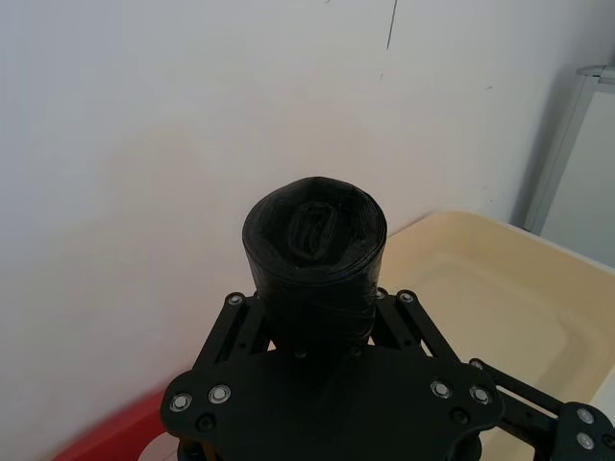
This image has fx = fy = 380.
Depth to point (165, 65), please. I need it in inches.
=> 8.7in
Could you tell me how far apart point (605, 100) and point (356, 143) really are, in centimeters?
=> 62.0cm
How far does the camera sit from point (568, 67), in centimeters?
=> 69.1cm
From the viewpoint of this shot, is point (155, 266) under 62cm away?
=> Yes
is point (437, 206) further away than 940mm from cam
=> No
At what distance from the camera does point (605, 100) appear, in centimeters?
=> 69.3cm
